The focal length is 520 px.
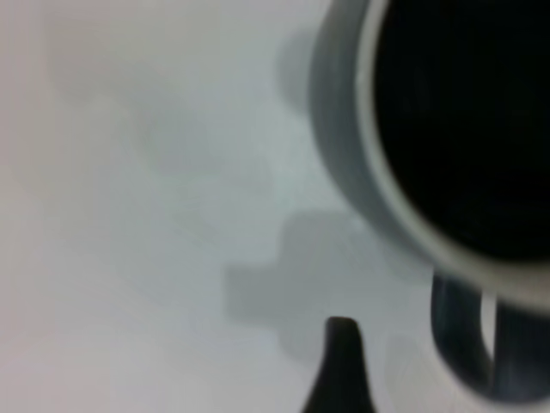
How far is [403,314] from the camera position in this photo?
223 millimetres

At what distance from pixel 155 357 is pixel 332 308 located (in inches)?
3.14

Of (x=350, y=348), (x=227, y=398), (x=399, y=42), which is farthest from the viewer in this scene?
(x=227, y=398)

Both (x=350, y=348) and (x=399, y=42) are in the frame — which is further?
(x=399, y=42)

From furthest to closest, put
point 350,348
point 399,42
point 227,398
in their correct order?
point 227,398, point 399,42, point 350,348

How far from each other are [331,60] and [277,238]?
0.244 feet

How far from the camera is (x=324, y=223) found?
216 mm

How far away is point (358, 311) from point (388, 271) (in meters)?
0.021

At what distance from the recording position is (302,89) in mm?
206

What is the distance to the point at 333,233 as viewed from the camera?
0.217 meters

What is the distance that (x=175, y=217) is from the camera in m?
0.217

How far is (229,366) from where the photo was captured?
229 millimetres

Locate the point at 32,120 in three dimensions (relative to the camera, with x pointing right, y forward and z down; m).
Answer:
(-0.095, 0.211, -0.036)

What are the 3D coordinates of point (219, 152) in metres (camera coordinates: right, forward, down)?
(-0.021, 0.212, -0.024)

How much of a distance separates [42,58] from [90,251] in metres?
0.079

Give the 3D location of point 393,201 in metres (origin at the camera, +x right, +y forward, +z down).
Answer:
(0.028, 0.121, -0.002)

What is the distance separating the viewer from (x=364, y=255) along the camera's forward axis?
21.8 centimetres

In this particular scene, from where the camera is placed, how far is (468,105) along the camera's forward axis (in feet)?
0.664

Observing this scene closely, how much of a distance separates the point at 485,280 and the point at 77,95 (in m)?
0.165

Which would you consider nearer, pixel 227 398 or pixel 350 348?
pixel 350 348

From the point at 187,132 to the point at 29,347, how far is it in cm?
11.7

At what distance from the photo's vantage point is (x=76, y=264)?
222 mm
